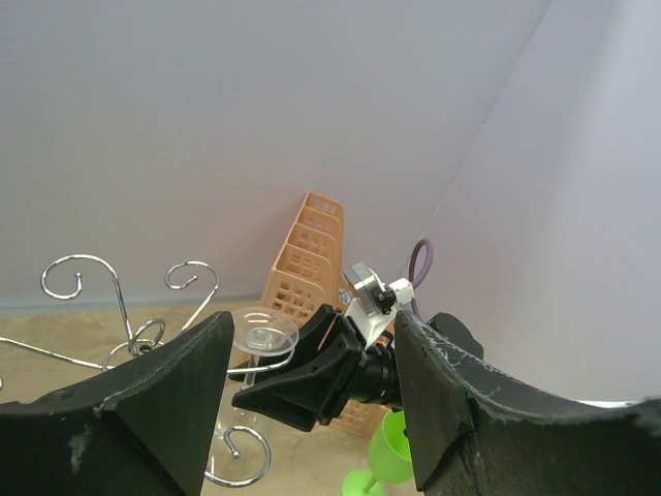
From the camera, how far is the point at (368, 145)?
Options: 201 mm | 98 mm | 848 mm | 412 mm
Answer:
848 mm
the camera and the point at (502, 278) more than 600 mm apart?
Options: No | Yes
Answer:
Yes
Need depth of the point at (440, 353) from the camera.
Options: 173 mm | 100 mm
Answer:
100 mm
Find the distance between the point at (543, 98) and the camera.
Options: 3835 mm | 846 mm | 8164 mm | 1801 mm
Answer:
846 mm
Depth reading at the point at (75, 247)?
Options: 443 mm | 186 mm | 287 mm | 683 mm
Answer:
683 mm
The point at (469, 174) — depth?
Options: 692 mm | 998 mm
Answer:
998 mm
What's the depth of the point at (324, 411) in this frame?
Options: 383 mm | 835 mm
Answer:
383 mm
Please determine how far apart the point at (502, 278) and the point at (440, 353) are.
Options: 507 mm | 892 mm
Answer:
892 mm
